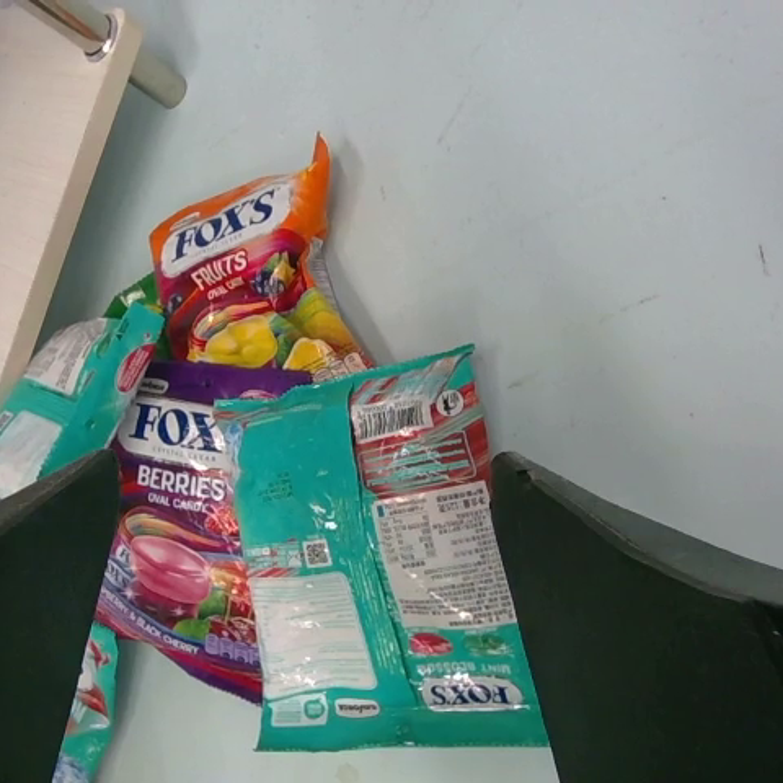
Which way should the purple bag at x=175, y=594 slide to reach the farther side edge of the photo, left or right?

right

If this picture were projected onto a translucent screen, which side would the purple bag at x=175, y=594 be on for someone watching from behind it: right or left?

right

